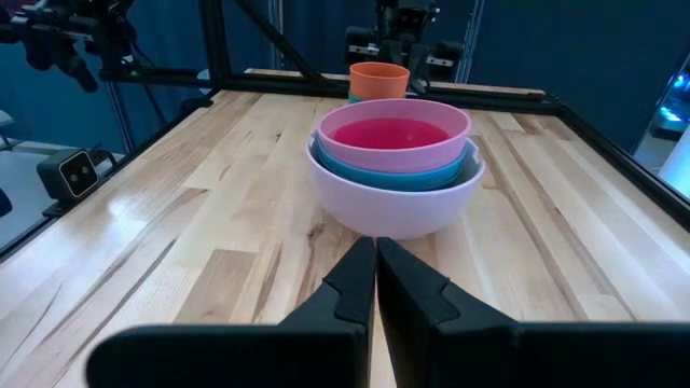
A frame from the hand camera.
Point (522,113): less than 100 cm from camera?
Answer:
yep
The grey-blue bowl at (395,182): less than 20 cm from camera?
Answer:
nope
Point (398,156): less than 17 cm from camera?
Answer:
nope
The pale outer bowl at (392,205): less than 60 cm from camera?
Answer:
yep
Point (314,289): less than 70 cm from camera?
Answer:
yep
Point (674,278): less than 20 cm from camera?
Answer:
nope
